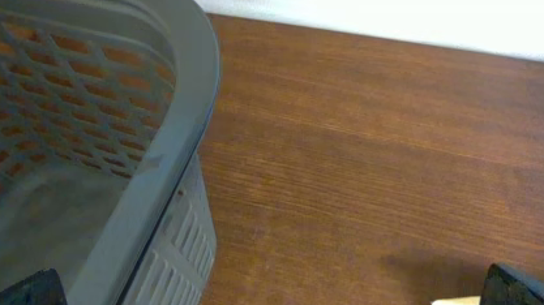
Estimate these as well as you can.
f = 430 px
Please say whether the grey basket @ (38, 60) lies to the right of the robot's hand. Nope
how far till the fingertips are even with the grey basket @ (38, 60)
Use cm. About 22.4 cm
